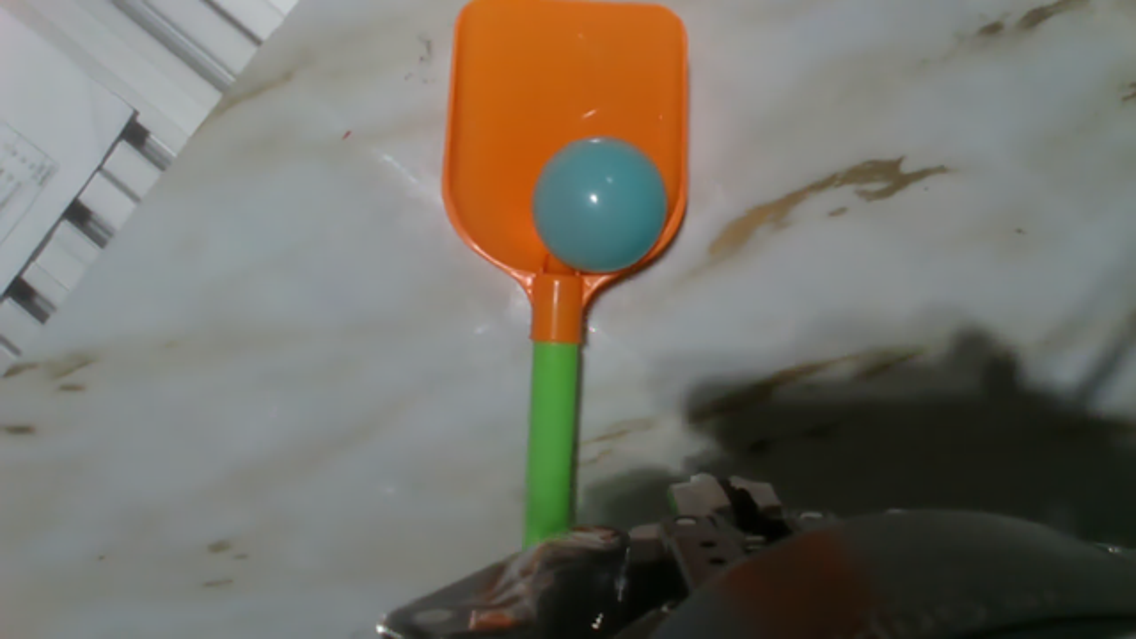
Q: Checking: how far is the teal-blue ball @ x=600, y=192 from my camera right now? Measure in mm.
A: 305 millimeters
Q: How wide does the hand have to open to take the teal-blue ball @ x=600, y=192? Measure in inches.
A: 2.1 inches
